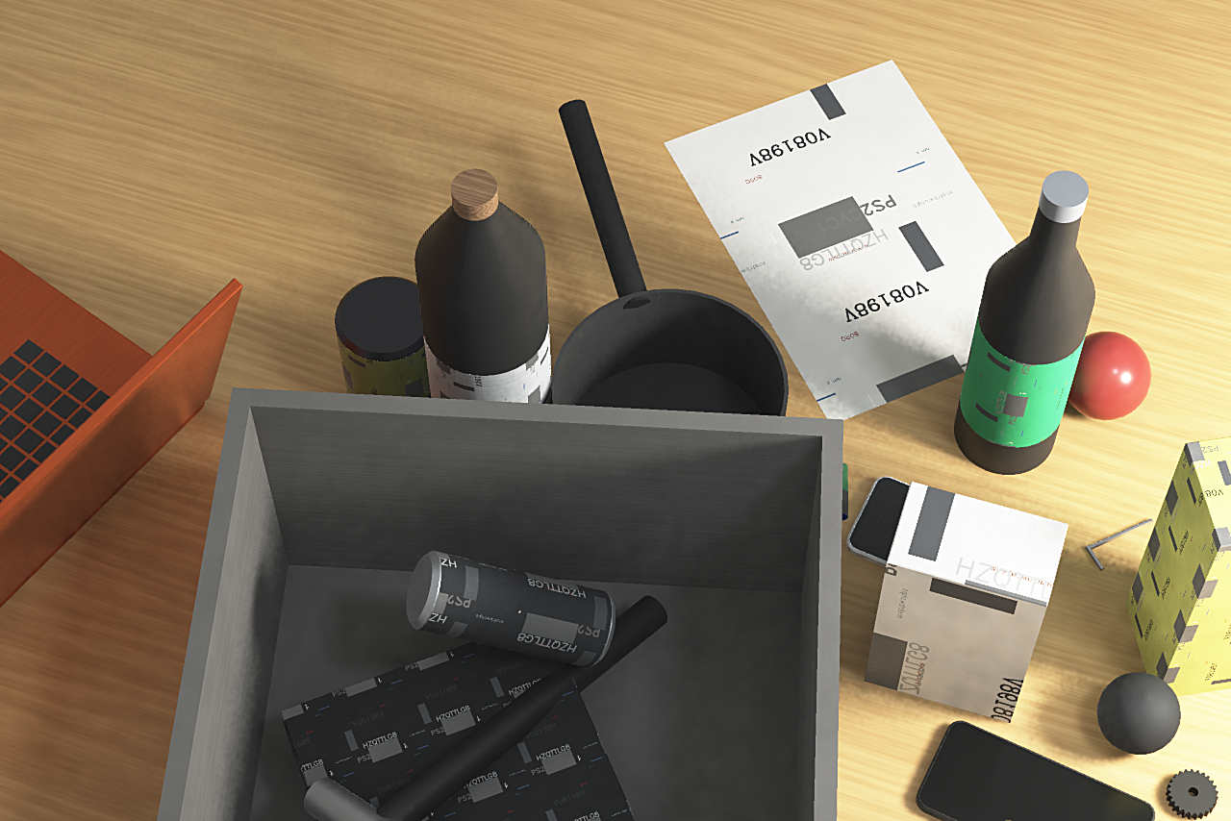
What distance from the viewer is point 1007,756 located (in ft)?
5.548

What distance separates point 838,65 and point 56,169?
64.6 centimetres

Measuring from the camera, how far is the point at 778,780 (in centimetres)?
168.8

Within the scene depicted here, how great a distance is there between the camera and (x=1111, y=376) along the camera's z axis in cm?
179.4

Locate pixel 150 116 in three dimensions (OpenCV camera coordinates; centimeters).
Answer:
(-38.1, -24.1, 200.4)

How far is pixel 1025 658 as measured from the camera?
64.09 inches

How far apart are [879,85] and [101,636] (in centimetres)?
77.5

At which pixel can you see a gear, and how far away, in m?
(1194, 786), 1.678 m

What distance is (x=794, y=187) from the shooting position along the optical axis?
6.440 ft

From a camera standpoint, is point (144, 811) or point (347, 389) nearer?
point (144, 811)

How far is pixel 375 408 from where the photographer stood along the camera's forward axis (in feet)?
5.228

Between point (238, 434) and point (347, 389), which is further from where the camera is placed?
point (347, 389)

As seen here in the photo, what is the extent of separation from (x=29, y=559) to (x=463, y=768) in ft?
1.184

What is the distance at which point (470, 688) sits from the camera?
5.460 feet

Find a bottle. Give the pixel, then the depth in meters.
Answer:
(484, 299), 1.614 meters

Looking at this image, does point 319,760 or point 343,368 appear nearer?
point 319,760

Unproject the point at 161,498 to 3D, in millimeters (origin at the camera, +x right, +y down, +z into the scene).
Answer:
(-337, 65, 1812)

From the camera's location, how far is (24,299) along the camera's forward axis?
6.210ft

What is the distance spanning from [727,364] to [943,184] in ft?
0.854
